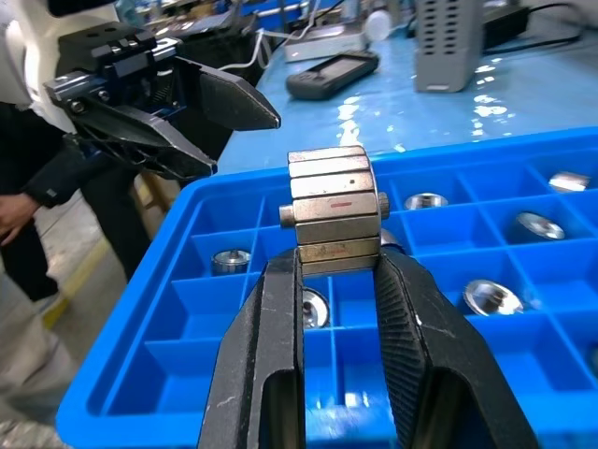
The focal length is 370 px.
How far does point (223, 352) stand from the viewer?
66mm

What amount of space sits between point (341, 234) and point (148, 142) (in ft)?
0.306

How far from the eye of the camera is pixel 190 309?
0.810ft

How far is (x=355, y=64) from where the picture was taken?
0.685 m

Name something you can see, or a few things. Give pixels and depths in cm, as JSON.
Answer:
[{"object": "roller", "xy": [333, 210], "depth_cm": 9.8}]

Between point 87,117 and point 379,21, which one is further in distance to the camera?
point 379,21

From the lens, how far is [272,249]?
275mm

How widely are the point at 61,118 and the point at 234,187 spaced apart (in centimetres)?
14.9

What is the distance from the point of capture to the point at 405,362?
2.72 inches

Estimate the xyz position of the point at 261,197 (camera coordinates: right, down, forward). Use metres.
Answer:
(-0.029, -0.024, 0.309)

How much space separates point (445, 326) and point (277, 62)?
949 millimetres

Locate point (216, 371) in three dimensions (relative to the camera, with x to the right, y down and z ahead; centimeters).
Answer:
(-1.4, 2.5, 6.3)

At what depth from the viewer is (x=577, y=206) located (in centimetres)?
24.9

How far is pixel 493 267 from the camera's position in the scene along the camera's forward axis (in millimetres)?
224

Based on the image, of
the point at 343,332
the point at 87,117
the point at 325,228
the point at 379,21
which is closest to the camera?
the point at 325,228

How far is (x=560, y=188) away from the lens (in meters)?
0.263

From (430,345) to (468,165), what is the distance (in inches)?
10.11

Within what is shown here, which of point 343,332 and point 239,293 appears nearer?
point 343,332
